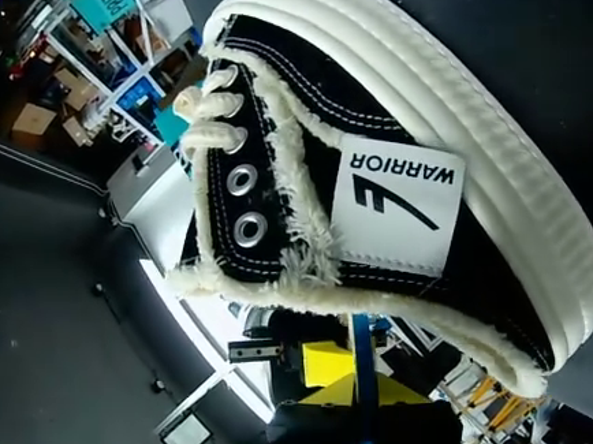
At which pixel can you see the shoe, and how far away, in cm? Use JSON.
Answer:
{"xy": [396, 190], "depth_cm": 7.4}

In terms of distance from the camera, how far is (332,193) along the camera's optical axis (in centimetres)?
8.5

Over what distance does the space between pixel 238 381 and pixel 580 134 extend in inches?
129.00

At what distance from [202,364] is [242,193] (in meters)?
3.402

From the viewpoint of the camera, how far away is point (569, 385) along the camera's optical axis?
0.320ft

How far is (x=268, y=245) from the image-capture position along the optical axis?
8.9 centimetres

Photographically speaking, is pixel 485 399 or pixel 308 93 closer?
pixel 308 93

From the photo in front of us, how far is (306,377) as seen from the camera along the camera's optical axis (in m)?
0.150

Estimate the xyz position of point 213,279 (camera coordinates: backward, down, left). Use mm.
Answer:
(-89, 17, 27)

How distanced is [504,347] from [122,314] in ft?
12.027

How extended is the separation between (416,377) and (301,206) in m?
2.875

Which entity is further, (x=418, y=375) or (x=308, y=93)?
(x=418, y=375)

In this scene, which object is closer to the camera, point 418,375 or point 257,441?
point 418,375

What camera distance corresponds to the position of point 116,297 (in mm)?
2893

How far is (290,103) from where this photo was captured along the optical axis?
9.5cm

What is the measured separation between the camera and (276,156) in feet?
0.307

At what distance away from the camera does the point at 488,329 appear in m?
0.066

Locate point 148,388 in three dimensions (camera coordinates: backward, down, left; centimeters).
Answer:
(-242.8, 165.1, 171.6)
